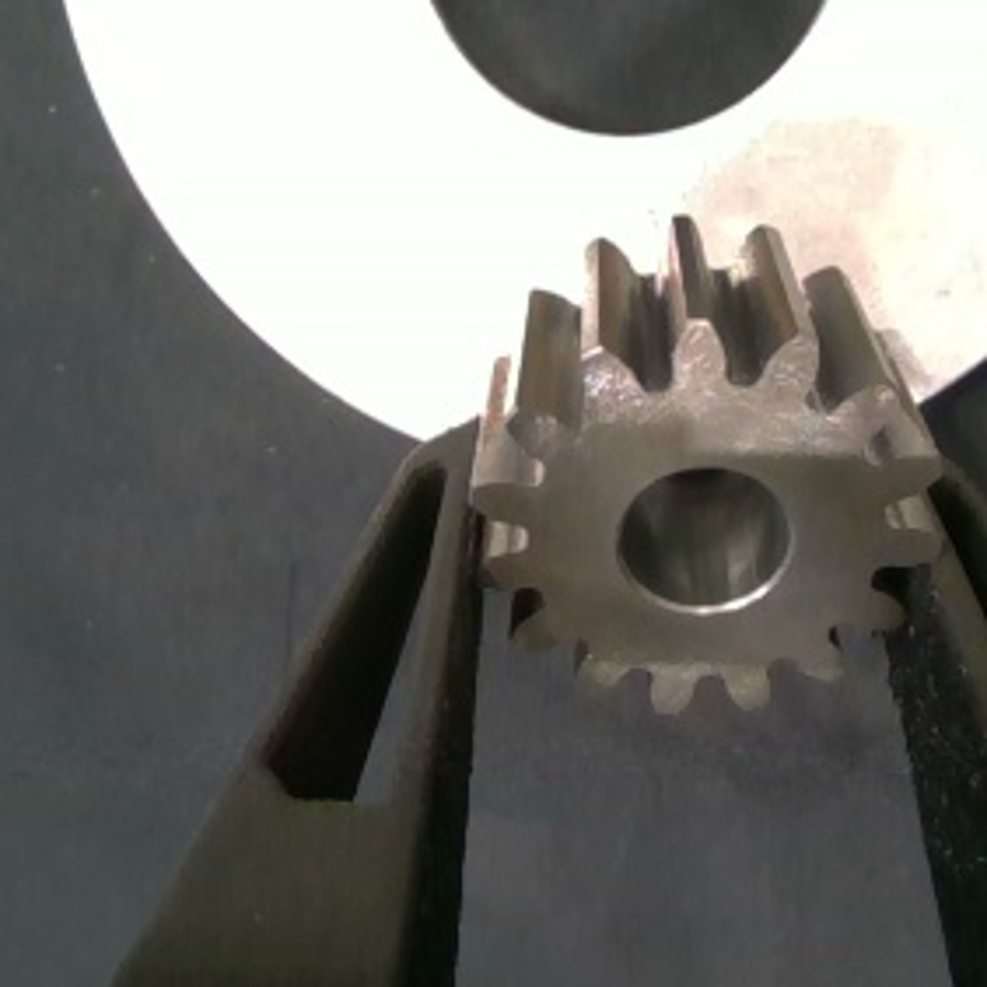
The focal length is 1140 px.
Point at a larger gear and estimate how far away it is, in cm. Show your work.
Location: (708, 460)
Endpoints: (487, 574), (894, 370)
Span in the image = √((894 - 487)² + (574 - 370)²) = 455 px
Real span ≈ 4.0 cm
Depth = focal length · real span / span in the image = 1140 · 4.0 / 455 = 10.0 cm
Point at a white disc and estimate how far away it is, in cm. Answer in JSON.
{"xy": [376, 201], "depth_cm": 14.4}
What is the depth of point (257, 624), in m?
0.168
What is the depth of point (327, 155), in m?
0.143
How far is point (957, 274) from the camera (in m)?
0.144
